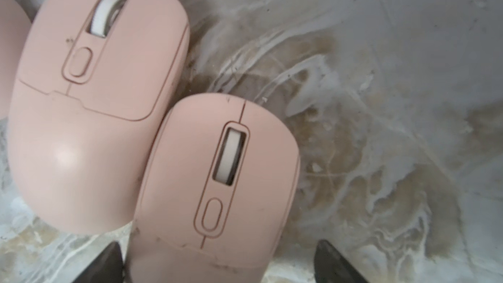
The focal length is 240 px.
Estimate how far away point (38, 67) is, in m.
0.084
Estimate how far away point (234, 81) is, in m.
0.116
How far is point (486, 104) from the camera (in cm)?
11.3
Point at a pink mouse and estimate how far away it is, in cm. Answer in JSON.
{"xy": [219, 183], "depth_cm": 8.4}
